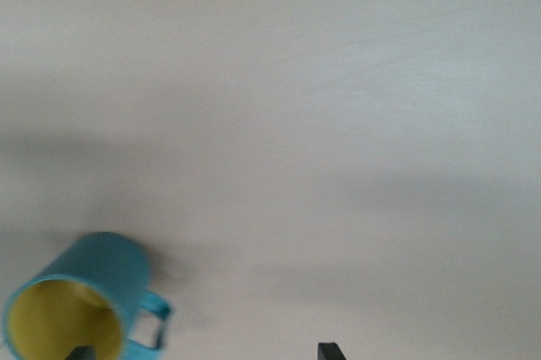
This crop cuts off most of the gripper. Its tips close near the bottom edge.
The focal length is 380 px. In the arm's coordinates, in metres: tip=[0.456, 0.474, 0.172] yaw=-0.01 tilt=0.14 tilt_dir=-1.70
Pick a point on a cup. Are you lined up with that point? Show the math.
Cup: pixel (86, 299)
Spot straight below the gripper: (221, 232)
Offset right in the image ≈ -0.116 m
Offset up in the image ≈ -0.053 m
Image right, in the arm's axes = (cos(yaw), sin(yaw)) = (cos(-0.01), sin(-0.01)) = (1.000, -0.010)
Image up, in the arm's axes = (-sin(yaw), cos(yaw)) = (0.010, 1.000)
Move = offset right × image right + offset up × image up = -0.116 × (1.000, -0.010) + (-0.053) × (0.010, 1.000) = (-0.117, -0.052) m
New position = tip + move = (0.456, 0.474) + (-0.117, -0.052) = (0.339, 0.422) m
Length of the move = √((-0.117)² + (-0.052)²) = 0.128 m
Lined up (within 0.02 m)? 0.128 ≥ 0.02, so no
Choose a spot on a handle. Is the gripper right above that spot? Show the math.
Handle: pixel (145, 357)
Spot straight below the gripper: (221, 232)
Offset right in the image ≈ -0.063 m
Offset up in the image ≈ -0.093 m
Image right, in the arm's axes = (cos(yaw), sin(yaw)) = (cos(-0.01), sin(-0.01)) = (1.000, -0.010)
Image up, in the arm's axes = (-sin(yaw), cos(yaw)) = (0.010, 1.000)
Move = offset right × image right + offset up × image up = -0.063 × (1.000, -0.010) + (-0.093) × (0.010, 1.000) = (-0.064, -0.092) m
New position = tip + move = (0.456, 0.474) + (-0.064, -0.092) = (0.392, 0.382) m
Length of the move = √((-0.064)² + (-0.092)²) = 0.112 m
Lined up (within 0.02 m)? 0.112 ≥ 0.02, so no
